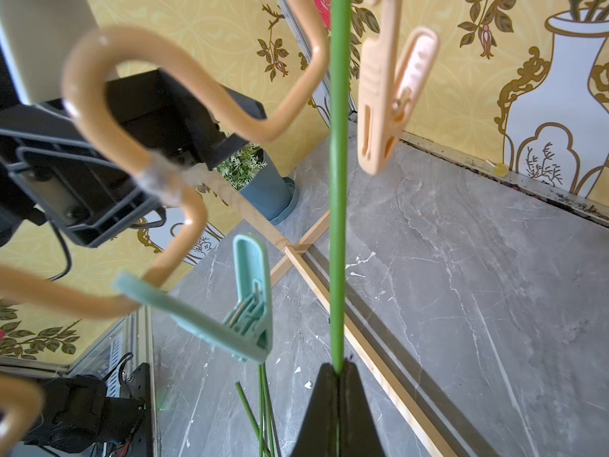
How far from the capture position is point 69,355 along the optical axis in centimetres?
75.4

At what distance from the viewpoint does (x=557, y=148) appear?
319 millimetres

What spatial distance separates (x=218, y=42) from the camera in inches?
22.64

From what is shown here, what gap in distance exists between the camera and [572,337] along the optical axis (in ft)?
0.828

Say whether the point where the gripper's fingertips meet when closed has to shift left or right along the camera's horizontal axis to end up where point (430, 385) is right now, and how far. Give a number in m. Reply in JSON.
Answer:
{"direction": "right", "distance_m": 0.147}

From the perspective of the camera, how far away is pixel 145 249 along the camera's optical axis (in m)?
0.717

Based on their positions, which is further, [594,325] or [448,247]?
[448,247]

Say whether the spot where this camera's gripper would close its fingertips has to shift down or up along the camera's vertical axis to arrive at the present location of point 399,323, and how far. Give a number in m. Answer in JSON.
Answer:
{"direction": "down", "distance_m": 0.078}

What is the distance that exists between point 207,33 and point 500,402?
75.6 cm

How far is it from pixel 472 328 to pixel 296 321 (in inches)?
10.80

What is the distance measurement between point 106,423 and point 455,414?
0.560 metres

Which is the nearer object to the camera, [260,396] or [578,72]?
[578,72]

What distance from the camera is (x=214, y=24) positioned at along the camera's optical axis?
55.8 cm

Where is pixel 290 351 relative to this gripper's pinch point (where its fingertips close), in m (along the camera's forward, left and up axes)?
(0.339, 0.031, -0.141)

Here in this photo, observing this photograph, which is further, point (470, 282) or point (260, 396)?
point (260, 396)

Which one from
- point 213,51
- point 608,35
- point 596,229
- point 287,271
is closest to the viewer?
point 608,35

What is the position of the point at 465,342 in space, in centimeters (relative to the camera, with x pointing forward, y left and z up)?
(30.6, -20.6, -13.5)

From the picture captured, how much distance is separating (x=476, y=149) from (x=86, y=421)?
0.788 meters

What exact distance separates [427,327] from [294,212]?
376 mm

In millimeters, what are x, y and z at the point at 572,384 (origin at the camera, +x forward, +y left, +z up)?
(236, -279, -152)

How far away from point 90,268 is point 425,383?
0.763 m

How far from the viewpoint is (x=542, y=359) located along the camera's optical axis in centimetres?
25.8

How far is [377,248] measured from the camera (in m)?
0.445

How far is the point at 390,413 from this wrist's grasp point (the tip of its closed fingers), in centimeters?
29.1

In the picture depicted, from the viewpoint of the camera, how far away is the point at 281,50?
636 millimetres

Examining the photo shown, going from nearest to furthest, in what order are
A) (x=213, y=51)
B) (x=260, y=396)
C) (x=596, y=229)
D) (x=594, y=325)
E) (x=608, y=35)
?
(x=608, y=35)
(x=594, y=325)
(x=596, y=229)
(x=260, y=396)
(x=213, y=51)

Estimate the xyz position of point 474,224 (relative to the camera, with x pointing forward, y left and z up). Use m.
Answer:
(0.375, -0.268, 0.006)
